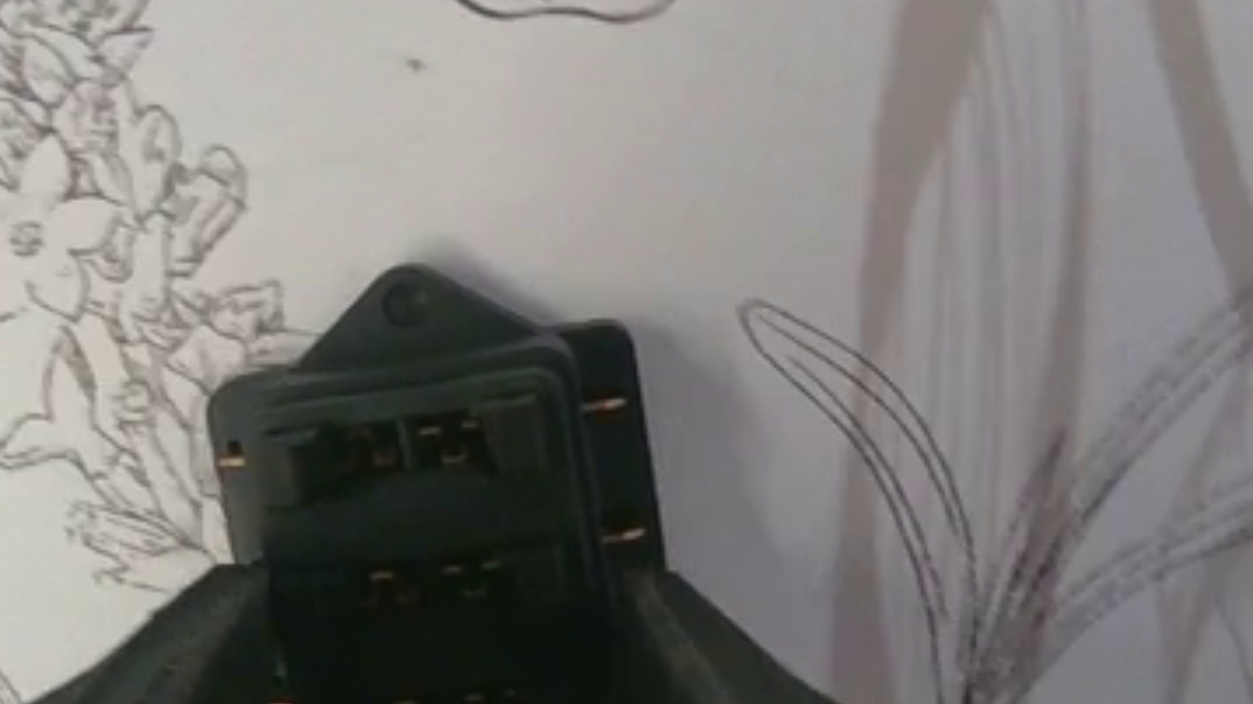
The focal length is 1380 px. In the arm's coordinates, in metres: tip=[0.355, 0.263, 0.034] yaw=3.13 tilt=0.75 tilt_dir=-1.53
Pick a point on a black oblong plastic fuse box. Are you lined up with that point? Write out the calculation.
Black oblong plastic fuse box: at (449, 495)
Going straight down, the gripper lands at: (415, 594)
Offset right in the picture ~ 0.004 m
Offset up in the picture ~ 0.011 m
Picture right, in the arm's axes = (cos(yaw), sin(yaw)) = (cos(3.13), sin(3.13)) = (-1.000, 0.012)
Picture up, in the arm's axes = (-sin(yaw), cos(yaw)) = (-0.012, -1.000)
Move = offset right * picture right + offset up * picture up = 0.004 * (-1.000, 0.012) + 0.011 * (-0.012, -1.000) = (-0.004, -0.011) m
Target = tip + move = (0.355, 0.263) + (-0.004, -0.011) = (0.351, 0.252) m
Length of the move = sqrt((-0.004)**2 + (-0.011)**2) = 0.012 m
Lined up (within 0.02 m)? 0.012 < 0.02, so yes
